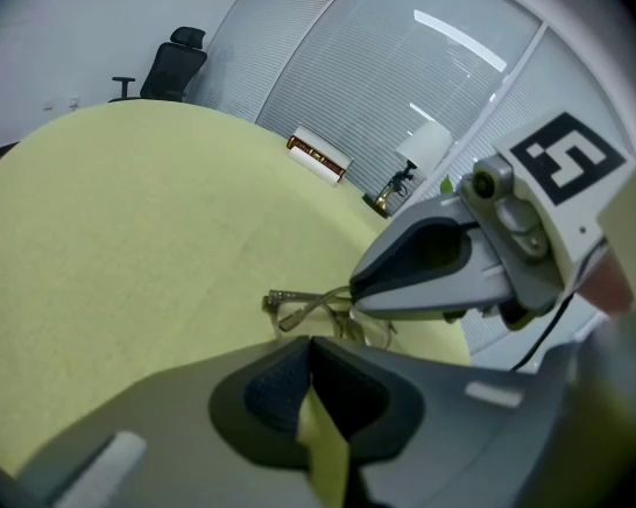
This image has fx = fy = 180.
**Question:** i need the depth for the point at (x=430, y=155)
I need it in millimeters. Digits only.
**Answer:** 485

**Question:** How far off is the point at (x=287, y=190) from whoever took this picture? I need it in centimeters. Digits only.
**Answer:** 28.5

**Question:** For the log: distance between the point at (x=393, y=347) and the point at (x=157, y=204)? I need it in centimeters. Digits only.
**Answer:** 27.8

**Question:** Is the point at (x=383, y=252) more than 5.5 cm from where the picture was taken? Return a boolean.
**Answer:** True

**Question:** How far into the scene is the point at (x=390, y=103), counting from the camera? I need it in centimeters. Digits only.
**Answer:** 67.1

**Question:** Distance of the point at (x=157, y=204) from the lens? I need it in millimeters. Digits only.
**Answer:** 118

